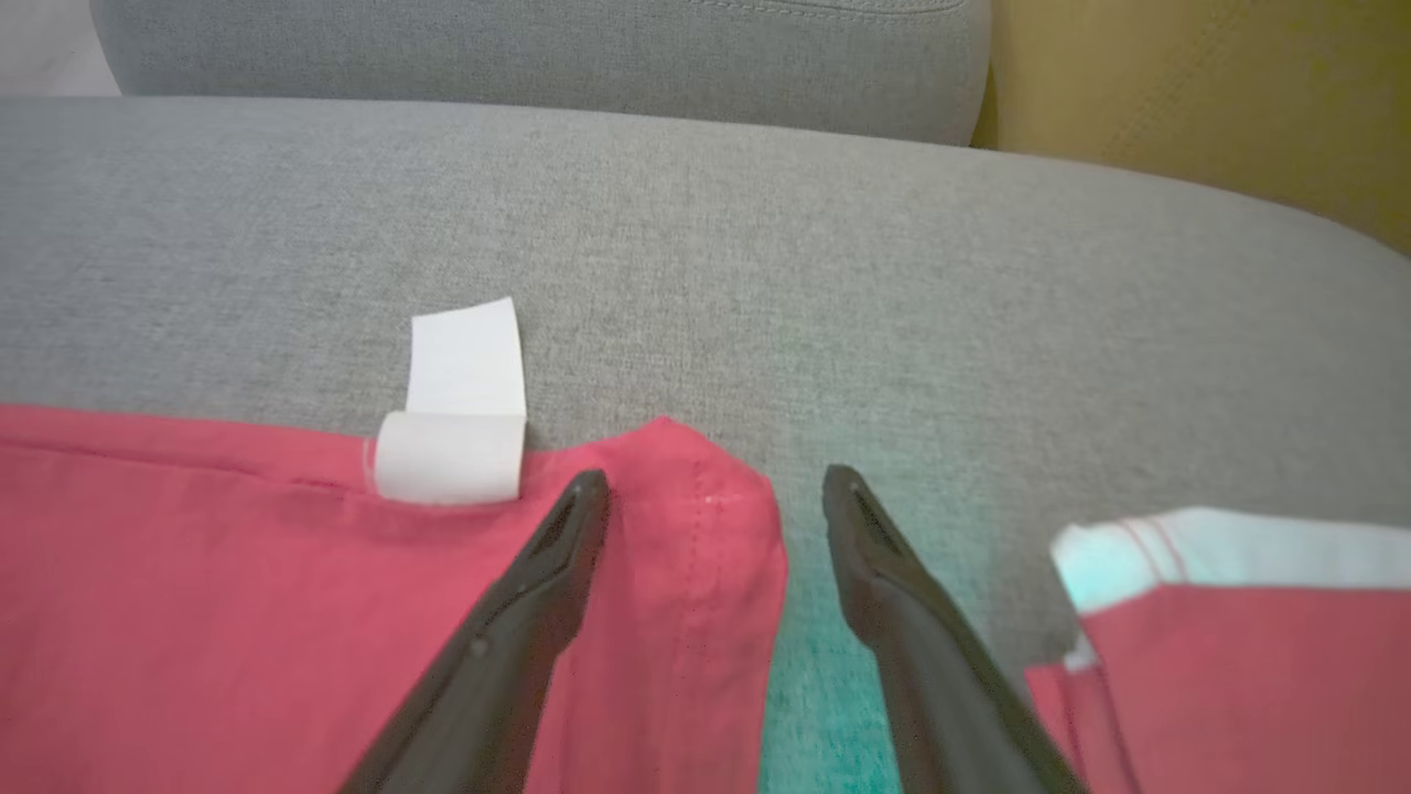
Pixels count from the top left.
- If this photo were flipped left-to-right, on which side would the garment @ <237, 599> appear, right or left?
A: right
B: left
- A
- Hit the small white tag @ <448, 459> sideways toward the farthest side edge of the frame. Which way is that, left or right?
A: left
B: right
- B
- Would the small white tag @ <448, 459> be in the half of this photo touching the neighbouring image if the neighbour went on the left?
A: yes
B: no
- A
